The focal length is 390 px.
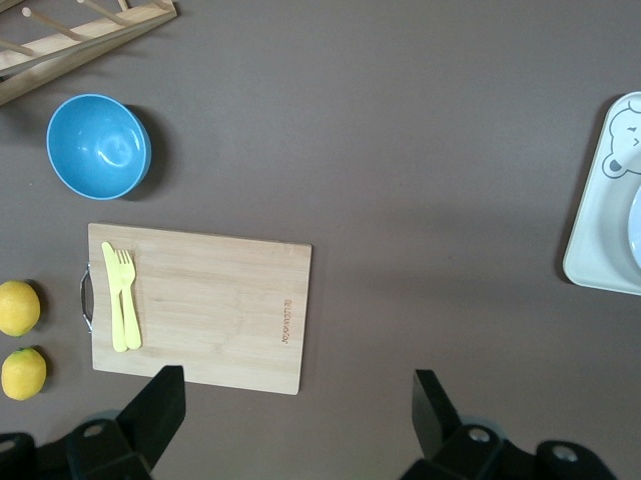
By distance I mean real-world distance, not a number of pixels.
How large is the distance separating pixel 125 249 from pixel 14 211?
0.601 feet

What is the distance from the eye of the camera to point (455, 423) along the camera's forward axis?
0.379 ft

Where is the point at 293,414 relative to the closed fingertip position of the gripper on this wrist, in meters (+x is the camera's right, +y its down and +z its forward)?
(-0.037, 0.211, 0.455)

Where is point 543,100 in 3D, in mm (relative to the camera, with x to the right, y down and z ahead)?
(294, -193, 516)

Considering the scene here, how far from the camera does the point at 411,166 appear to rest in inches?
21.24

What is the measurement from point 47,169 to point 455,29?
60.6cm

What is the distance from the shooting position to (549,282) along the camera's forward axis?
1.841 feet

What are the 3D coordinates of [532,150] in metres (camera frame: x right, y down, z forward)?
(0.286, -0.129, 0.528)

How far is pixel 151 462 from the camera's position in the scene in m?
0.126

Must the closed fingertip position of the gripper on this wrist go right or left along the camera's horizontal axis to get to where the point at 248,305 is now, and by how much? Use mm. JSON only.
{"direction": "left", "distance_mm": 101}

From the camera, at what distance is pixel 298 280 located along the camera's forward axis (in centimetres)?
56.5

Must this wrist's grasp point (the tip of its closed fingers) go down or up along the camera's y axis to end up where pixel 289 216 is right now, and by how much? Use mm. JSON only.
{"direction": "up", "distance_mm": 102}

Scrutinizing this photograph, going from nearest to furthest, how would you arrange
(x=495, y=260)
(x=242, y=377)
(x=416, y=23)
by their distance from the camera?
1. (x=416, y=23)
2. (x=495, y=260)
3. (x=242, y=377)

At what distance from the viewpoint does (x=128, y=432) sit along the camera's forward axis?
0.115 meters

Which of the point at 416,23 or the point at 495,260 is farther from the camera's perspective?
the point at 495,260

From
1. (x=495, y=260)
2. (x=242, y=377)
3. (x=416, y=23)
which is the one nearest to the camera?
(x=416, y=23)

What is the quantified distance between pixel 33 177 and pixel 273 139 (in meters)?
0.364

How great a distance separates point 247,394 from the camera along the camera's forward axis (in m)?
0.616

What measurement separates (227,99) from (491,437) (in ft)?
1.736

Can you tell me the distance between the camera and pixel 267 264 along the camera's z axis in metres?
0.563

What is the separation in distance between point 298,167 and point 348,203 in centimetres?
8.6

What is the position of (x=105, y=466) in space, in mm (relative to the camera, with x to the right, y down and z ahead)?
(-50, 51, 88)

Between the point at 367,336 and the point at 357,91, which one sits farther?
the point at 367,336

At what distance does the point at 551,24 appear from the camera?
19.59 inches

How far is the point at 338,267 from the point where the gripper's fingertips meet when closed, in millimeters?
409

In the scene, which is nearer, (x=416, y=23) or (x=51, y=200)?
(x=416, y=23)

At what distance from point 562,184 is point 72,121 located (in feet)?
2.206
